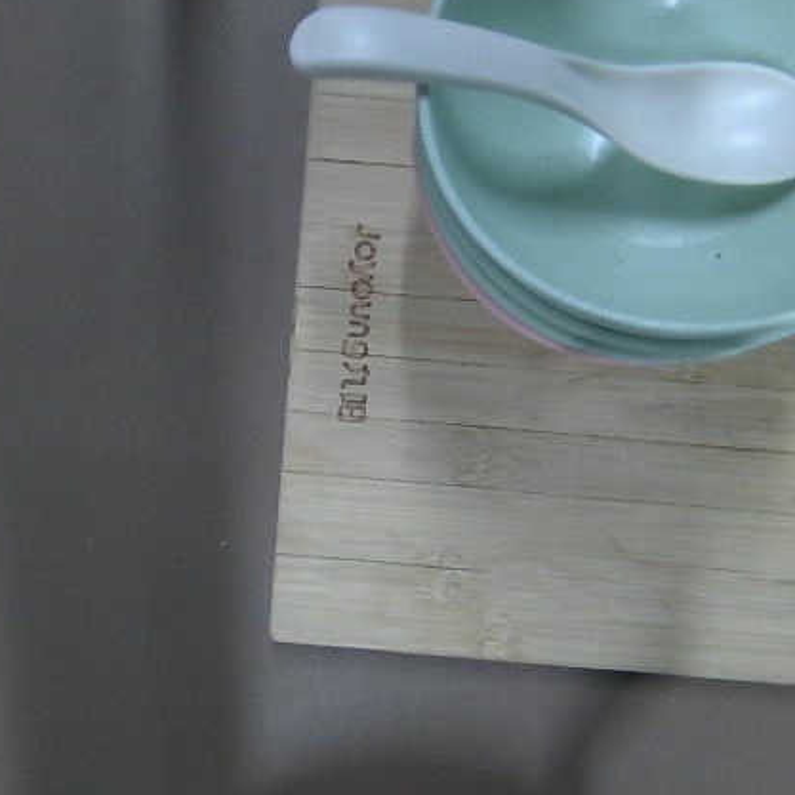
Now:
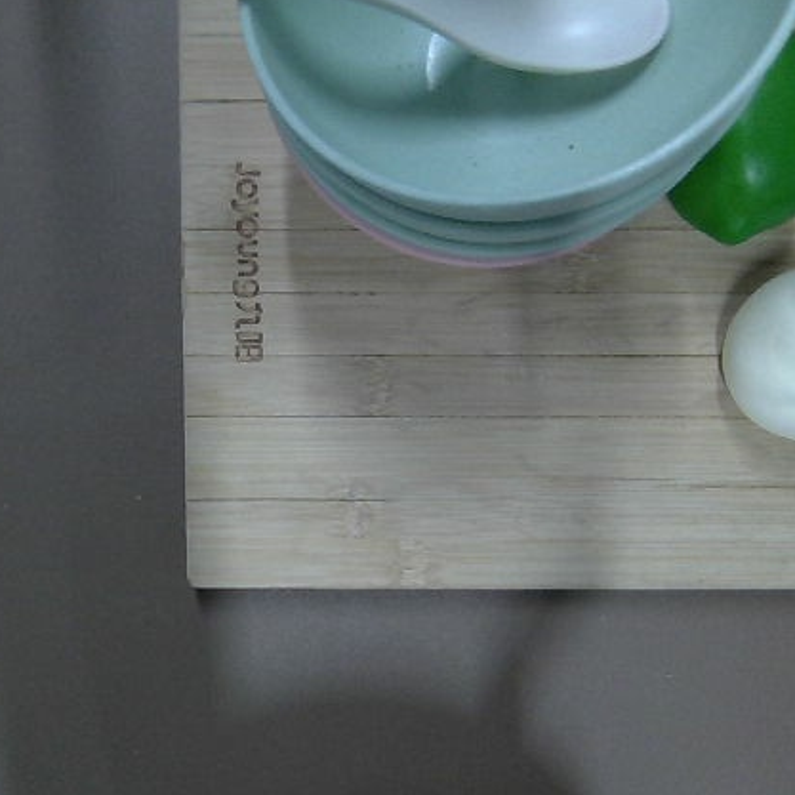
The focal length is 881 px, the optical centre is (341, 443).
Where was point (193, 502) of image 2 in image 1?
[282, 556]
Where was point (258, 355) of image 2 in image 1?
[361, 416]
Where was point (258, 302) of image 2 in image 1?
[366, 363]
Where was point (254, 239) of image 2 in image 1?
[368, 301]
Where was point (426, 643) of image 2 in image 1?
[497, 713]
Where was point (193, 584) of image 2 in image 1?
[274, 638]
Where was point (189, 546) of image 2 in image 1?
[274, 599]
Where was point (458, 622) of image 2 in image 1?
[532, 695]
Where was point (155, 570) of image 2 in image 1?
[234, 618]
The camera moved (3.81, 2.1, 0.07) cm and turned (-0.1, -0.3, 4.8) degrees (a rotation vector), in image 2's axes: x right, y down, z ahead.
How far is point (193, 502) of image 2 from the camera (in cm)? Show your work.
Match in image 1: (282, 556)
Lens distortion: small
Without the rotation = (282, 556) rotated by (0.1, 0.3, -4.8) degrees = (296, 559)
Shift in x = 296 - 193 = 103 px
Pixels from centre = 296 - 341 = -45 px
Depth = (focal length * move right - pixels from centre * move ahead) / shift = (881 * 3.81 - (-45) * 0.07) / 103 = (3356.61 - (-3.15)) / 103 = 3359.76 / 103 = 32.6 cm
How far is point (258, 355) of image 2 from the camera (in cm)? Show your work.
Match in image 1: (361, 416)
Lens distortion: small
Without the rotation = (361, 416) rotated by (0.1, 0.3, -4.8) degrees = (363, 413)
Shift in x = 363 - 258 = 105 px
Pixels from centre = 363 - 341 = 22 px
Depth = (focal length * move right - pixels from centre * move ahead) / shift = (881 * 3.81 - 22 * 0.07) / 105 = (3356.61 - 1.54) / 105 = 3355.07 / 105 = 32.0 cm
